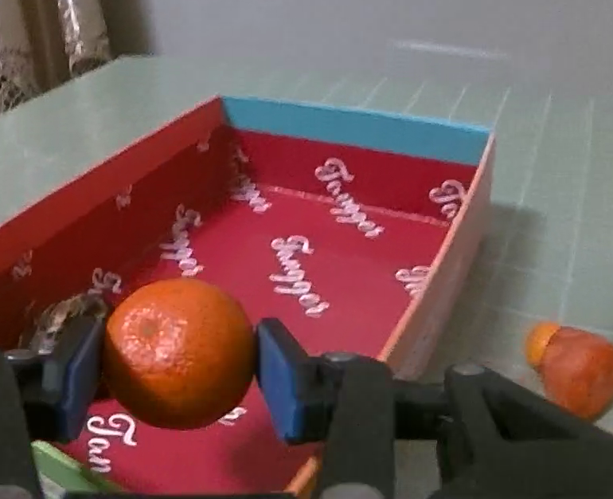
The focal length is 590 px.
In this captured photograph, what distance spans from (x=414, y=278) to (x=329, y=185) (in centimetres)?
8.7

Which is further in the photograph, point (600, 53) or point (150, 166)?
point (600, 53)

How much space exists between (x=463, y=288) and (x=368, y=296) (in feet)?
0.153

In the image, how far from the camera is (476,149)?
28.6 centimetres

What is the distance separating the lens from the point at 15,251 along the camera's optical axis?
0.762ft

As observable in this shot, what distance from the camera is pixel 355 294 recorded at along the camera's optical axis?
27.3cm

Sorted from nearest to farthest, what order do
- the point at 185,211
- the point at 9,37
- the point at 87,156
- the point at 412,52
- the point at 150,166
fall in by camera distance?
the point at 150,166, the point at 185,211, the point at 87,156, the point at 412,52, the point at 9,37

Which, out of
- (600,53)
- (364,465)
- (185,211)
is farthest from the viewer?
(600,53)

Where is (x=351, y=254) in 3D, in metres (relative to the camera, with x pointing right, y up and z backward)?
(0.023, -0.003, -0.298)

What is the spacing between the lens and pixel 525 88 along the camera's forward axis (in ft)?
1.626

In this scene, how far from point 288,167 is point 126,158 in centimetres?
10.1

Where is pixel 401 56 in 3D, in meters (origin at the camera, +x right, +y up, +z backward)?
(0.101, 0.190, -0.573)

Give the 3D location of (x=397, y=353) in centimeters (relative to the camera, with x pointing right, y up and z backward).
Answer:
(2.7, -3.0, -16.7)

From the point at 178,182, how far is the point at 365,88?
0.241 metres

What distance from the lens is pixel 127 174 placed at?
0.942 feet

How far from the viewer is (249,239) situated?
314mm

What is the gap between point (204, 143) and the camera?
337mm

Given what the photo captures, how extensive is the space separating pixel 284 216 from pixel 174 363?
22.0cm

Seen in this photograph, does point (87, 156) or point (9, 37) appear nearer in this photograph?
point (87, 156)

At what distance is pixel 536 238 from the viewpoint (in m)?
0.305

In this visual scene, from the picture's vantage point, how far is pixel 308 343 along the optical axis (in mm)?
247

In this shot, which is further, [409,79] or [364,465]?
[409,79]

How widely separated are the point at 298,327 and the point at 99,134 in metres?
0.294
